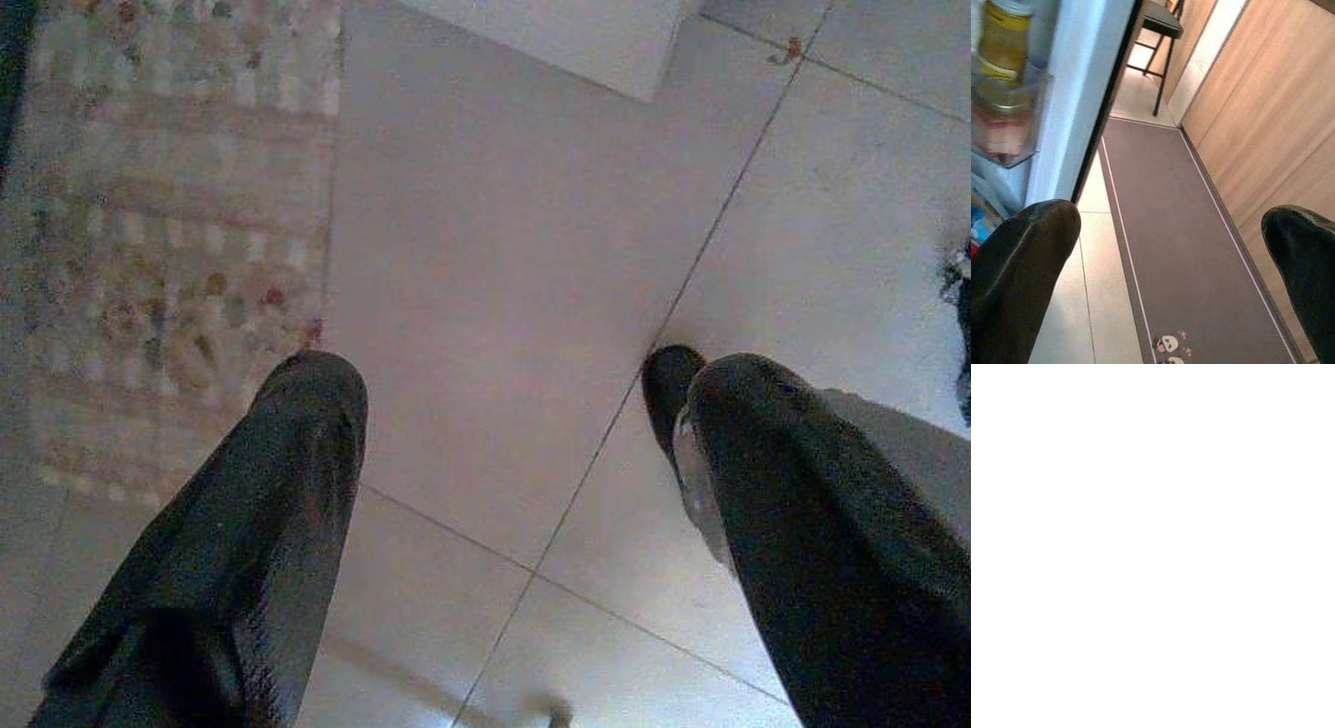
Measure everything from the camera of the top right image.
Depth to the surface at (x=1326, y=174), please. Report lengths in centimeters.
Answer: 110.2
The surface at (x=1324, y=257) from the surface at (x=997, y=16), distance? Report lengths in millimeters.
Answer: 313
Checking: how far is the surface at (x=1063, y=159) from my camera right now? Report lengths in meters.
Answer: 0.435
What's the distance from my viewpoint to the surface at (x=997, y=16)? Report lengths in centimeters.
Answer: 26.7
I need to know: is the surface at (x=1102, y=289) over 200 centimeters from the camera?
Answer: No
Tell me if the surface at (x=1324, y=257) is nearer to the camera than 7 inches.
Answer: Yes
